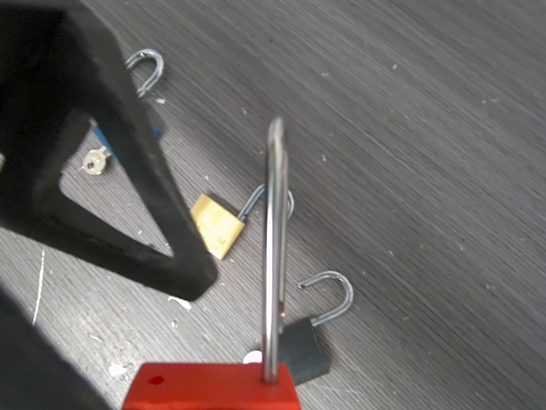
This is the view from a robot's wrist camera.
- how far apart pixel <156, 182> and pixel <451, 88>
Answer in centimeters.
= 21.6
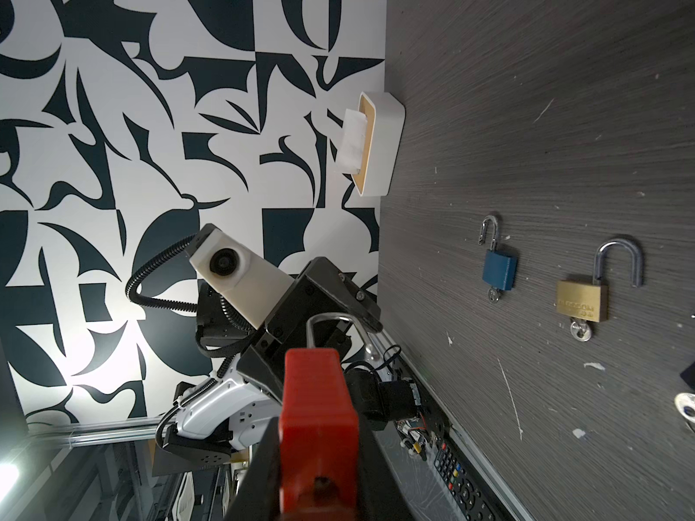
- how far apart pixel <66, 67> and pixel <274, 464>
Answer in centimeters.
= 87.0
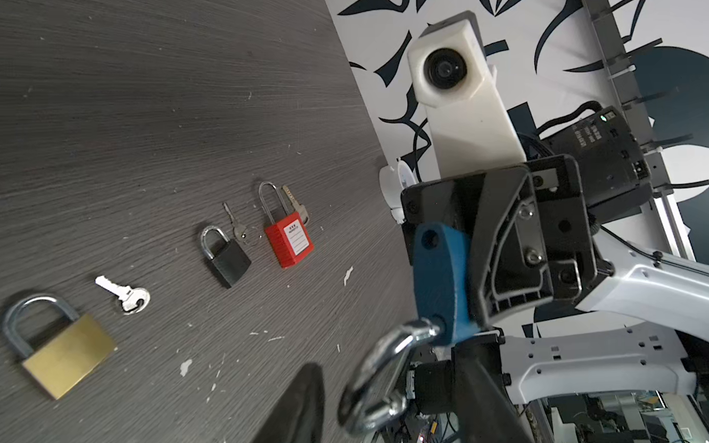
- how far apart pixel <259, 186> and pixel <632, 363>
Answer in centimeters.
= 44.3
